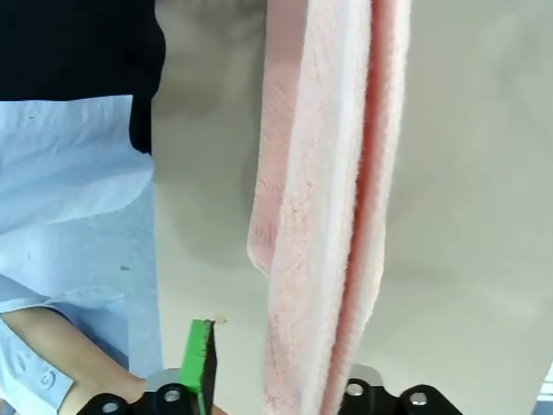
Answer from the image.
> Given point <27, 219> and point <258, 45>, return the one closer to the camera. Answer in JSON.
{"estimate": "point <27, 219>"}
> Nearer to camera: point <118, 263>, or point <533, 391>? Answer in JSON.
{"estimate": "point <533, 391>"}
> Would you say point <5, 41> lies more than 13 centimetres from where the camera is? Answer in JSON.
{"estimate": true}
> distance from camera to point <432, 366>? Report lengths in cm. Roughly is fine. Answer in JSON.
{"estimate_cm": 50}
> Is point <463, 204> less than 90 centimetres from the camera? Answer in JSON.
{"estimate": true}
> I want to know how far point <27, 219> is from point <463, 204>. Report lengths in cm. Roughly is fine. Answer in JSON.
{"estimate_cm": 50}
